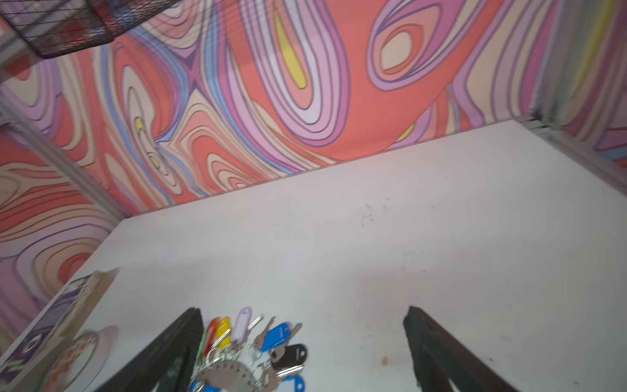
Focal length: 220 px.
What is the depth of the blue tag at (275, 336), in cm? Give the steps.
True span ≈ 4.0 cm
Opposite edges: (263, 344), (289, 328)
Span in pixels = sqrt((289 - 263)^2 + (344 - 328)^2) = 31 px
Distance = focal length * true span / span in pixels = 220 * 4.0 / 31 = 28.4 cm
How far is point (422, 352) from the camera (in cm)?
8.3
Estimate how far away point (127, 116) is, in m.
0.576
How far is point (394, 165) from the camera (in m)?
0.464
